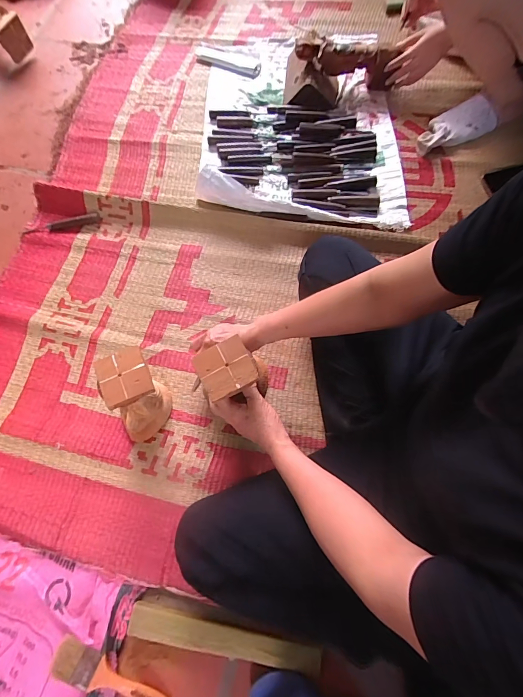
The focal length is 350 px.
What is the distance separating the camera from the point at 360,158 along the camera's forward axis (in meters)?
0.812

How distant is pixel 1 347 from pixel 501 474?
84.9 centimetres

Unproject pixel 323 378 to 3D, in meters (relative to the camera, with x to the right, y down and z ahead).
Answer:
(0.107, 0.052, 0.612)

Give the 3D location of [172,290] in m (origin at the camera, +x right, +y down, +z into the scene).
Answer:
(-0.190, -0.123, 0.750)

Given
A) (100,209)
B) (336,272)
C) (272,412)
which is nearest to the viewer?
(272,412)

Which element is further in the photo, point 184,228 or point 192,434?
point 184,228

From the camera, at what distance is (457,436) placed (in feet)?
0.971

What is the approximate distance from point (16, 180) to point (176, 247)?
479mm

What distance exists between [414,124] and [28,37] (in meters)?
1.099

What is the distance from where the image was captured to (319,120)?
833 mm

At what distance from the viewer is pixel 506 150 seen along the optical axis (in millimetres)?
772

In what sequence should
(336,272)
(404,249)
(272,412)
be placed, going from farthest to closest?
(404,249), (336,272), (272,412)

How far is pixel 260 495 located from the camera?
0.472 meters

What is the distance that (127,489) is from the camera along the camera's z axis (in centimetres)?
60.5

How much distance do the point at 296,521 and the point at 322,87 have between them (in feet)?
3.128

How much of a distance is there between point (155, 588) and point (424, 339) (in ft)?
1.851

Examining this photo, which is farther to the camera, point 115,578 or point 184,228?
point 184,228

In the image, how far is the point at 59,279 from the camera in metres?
0.771

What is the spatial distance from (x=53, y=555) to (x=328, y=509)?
0.477 metres

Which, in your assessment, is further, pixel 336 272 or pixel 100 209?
pixel 100 209

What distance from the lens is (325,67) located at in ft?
2.724

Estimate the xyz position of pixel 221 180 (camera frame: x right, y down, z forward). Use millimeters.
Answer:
(-83, -353, 738)

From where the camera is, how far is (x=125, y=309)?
0.738 meters
